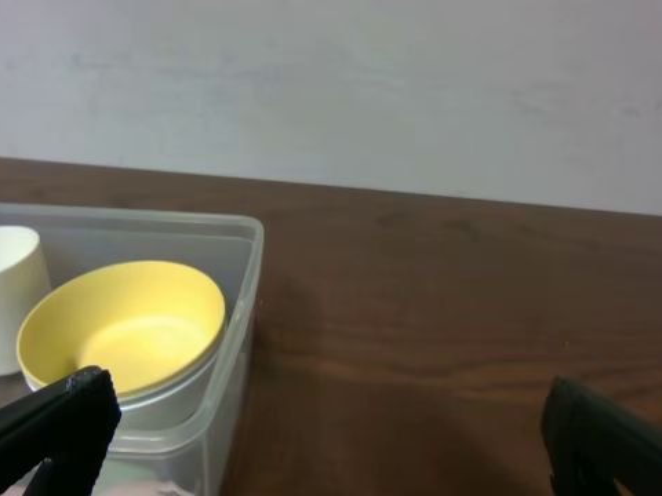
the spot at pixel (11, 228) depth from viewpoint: 30.0 cm
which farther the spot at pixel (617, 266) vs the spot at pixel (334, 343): The spot at pixel (617, 266)
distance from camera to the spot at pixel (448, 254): 47.7 cm
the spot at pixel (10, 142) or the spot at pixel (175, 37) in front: The spot at pixel (175, 37)
